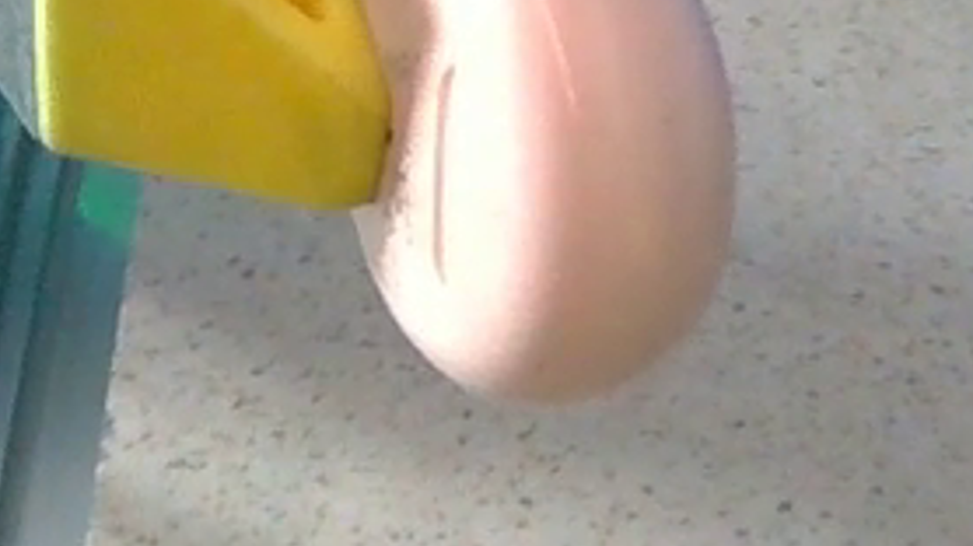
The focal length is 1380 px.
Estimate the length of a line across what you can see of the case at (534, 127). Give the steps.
Real size ≈ 2.9 cm
Opposite edges: (393, 127), (733, 127)
Size in pixels = 733 - 393 = 340 px
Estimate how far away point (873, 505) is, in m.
0.397
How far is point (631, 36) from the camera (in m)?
0.105
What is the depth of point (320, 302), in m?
0.415
